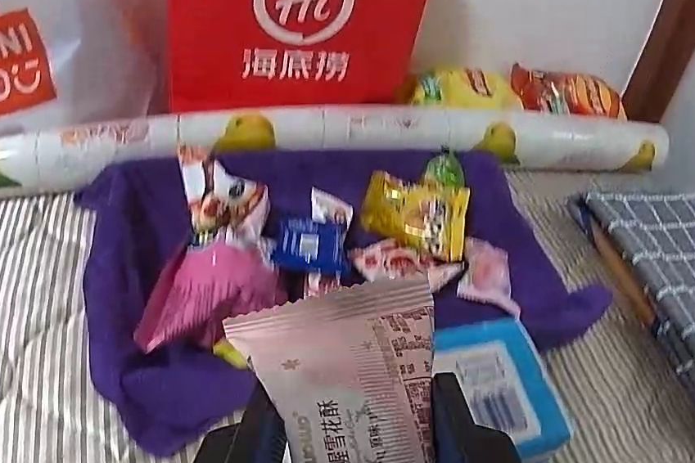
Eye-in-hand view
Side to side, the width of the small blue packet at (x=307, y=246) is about 5 centimetres.
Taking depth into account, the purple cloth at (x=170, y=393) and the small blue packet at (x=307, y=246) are 14 centimetres apart.
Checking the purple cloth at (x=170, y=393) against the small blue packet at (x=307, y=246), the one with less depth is the purple cloth.
